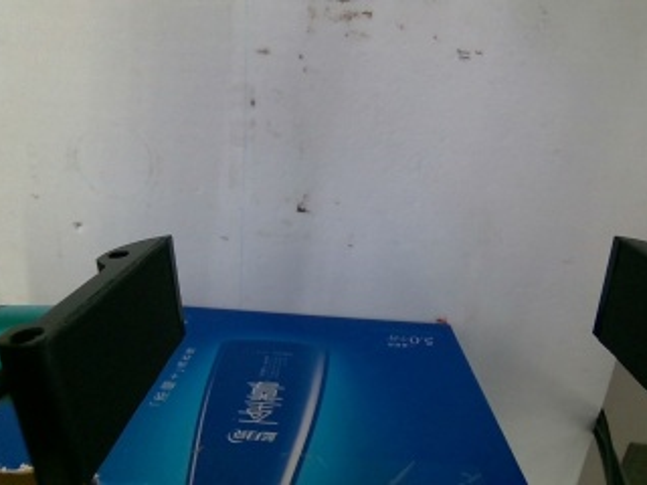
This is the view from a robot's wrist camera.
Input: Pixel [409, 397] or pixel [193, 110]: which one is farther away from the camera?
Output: pixel [193, 110]
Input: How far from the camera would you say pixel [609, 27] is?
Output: approximately 26.4 centimeters
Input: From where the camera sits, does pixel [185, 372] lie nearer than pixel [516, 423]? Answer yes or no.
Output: yes
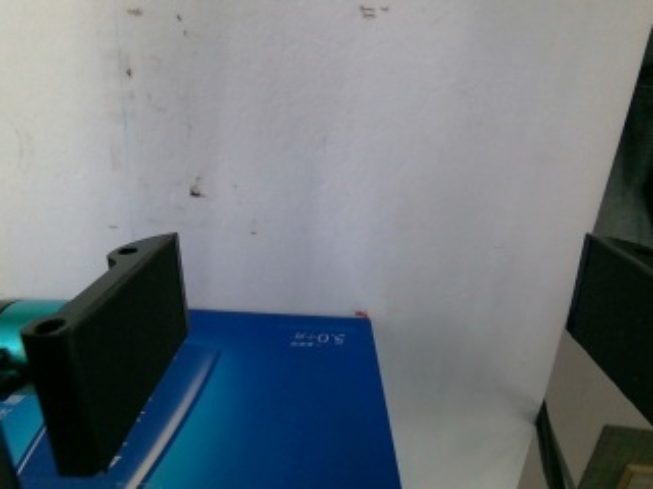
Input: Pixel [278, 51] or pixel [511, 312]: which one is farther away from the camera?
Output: pixel [511, 312]
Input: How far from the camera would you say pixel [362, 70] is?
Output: approximately 25.1 centimeters
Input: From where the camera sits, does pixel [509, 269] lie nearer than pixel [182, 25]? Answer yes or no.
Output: no
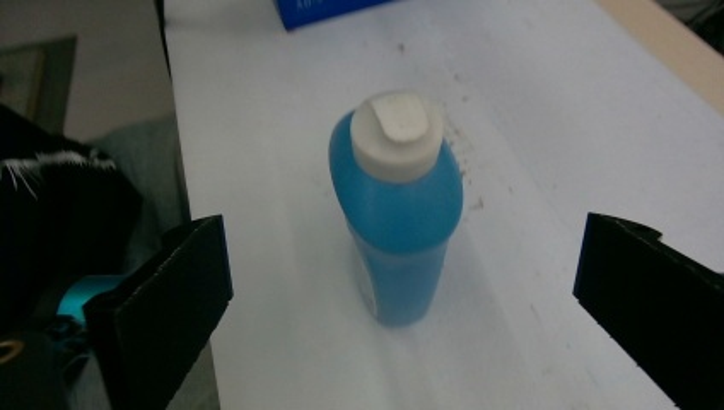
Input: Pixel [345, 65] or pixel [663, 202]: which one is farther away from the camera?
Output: pixel [345, 65]
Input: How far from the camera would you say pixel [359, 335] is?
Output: approximately 27.8 centimeters
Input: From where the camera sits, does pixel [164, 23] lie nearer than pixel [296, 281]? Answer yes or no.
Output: no
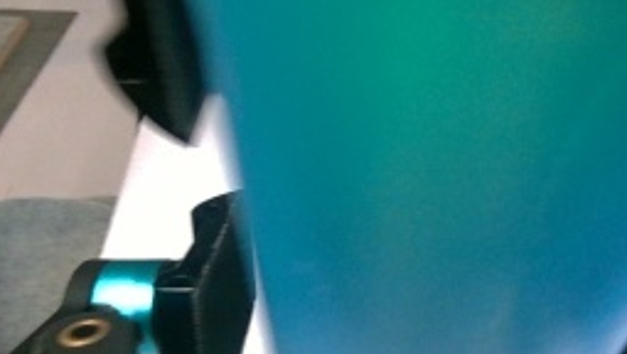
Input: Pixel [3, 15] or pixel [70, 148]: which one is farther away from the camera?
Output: pixel [3, 15]
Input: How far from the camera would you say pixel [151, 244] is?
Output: approximately 27.4 centimeters
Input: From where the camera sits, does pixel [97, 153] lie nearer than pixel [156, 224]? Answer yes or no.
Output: no
